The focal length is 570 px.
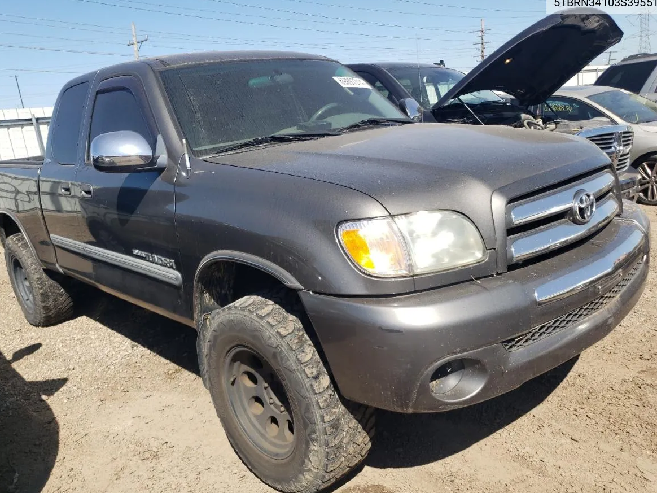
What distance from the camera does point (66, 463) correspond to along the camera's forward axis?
9.54ft

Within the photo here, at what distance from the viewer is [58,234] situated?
13.0 ft

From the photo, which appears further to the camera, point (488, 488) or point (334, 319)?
point (488, 488)

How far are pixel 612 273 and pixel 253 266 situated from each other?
4.77ft

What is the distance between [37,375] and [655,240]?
5.57 metres

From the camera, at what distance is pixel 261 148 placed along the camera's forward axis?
9.35 ft

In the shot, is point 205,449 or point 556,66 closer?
point 205,449

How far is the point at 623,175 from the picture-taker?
5598 mm

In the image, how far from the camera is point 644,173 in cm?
717

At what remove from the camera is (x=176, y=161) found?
2794 millimetres

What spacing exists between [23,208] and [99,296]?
1.30 metres

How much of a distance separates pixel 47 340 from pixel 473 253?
3.86m

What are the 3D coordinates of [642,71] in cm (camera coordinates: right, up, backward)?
(524, 292, -970)

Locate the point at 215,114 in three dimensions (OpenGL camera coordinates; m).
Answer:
(-0.59, 0.69, -2.98)

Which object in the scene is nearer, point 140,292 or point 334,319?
point 334,319

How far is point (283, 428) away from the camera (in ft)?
8.03

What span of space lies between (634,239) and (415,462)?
4.62ft

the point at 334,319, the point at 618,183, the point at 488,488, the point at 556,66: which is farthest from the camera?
the point at 556,66

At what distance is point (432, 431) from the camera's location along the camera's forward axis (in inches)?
112

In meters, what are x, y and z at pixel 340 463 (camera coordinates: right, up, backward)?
(0.05, -0.85, -2.23)

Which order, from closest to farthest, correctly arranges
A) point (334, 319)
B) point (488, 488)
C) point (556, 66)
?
point (334, 319) < point (488, 488) < point (556, 66)

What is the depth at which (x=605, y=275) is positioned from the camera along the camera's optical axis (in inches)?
90.0

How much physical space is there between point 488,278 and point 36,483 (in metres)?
2.38
